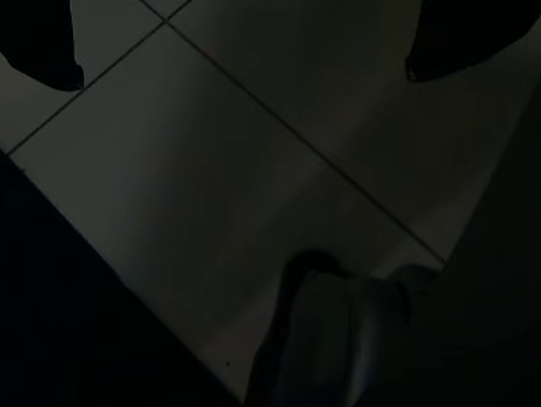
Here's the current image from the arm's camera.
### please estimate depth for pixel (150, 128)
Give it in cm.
63.1cm

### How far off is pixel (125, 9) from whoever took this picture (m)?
0.671m

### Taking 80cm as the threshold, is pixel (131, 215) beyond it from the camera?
No

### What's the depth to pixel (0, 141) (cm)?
61.9cm

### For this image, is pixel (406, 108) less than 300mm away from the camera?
No

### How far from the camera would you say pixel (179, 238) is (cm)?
60.1cm

